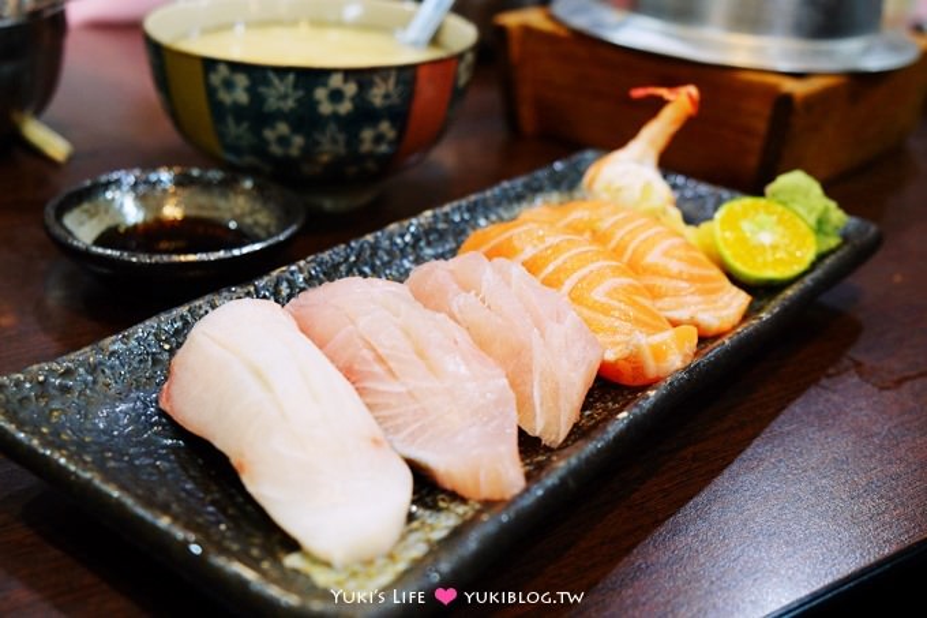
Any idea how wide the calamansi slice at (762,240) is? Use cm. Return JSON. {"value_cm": 3.6}
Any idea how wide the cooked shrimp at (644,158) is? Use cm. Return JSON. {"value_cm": 2.8}
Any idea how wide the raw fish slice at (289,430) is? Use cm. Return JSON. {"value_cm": 3.6}
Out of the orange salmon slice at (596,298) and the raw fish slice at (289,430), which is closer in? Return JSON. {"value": "raw fish slice"}
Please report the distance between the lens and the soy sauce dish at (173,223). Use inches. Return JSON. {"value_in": 20.2}
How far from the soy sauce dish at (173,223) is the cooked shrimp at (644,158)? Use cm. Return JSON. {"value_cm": 17.2}
